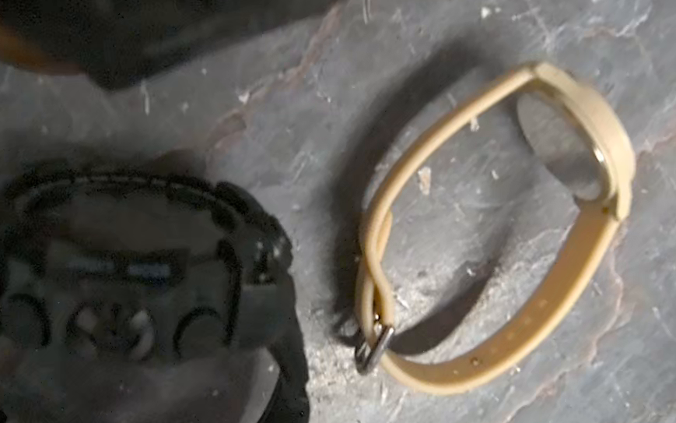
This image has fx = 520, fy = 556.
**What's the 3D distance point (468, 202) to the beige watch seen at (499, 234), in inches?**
The estimated distance from the beige watch seen at (499, 234) to point (468, 202) is 0.5 inches.

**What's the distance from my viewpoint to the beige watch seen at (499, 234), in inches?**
Looking through the camera, the beige watch seen at (499, 234) is about 5.7 inches away.

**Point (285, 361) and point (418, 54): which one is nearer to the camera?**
Of point (285, 361) and point (418, 54), the one in front from the camera's view is point (285, 361).

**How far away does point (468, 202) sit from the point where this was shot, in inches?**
Point (468, 202) sits 5.6 inches from the camera.

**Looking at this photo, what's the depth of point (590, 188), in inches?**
In this image, the depth of point (590, 188) is roughly 4.9 inches.

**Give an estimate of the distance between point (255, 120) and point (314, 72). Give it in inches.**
The 3D distance between point (255, 120) and point (314, 72) comes to 0.7 inches.

